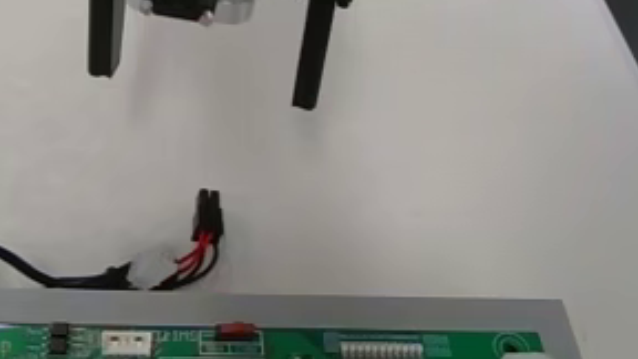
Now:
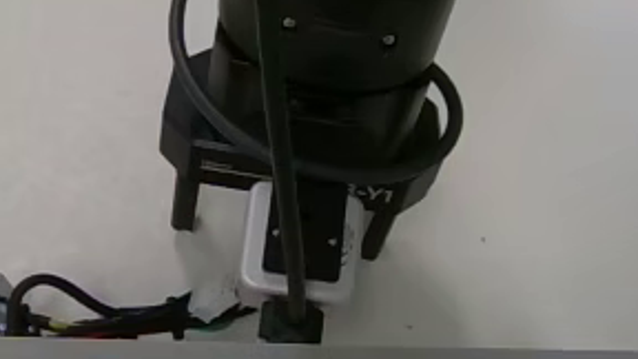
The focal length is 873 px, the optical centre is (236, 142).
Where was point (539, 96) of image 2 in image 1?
[471, 80]
